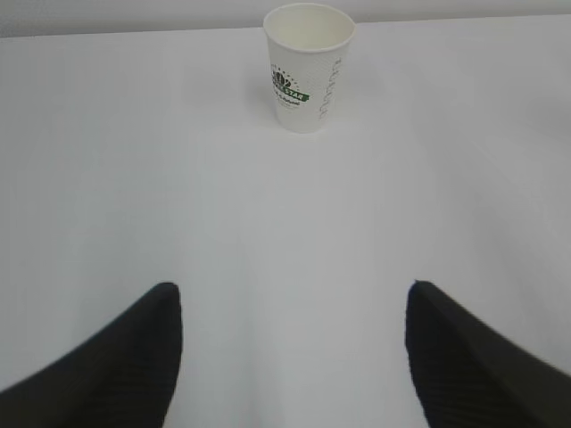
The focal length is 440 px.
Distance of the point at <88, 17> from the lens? about 618 millimeters
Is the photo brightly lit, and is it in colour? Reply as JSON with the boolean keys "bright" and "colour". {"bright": true, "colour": true}
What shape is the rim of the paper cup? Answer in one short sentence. The rim is round.
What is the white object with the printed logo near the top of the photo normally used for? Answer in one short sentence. It is normally used for holding a drink.
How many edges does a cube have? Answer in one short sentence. A cube has twelve edges.
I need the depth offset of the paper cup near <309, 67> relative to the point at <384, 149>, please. about -76 millimeters
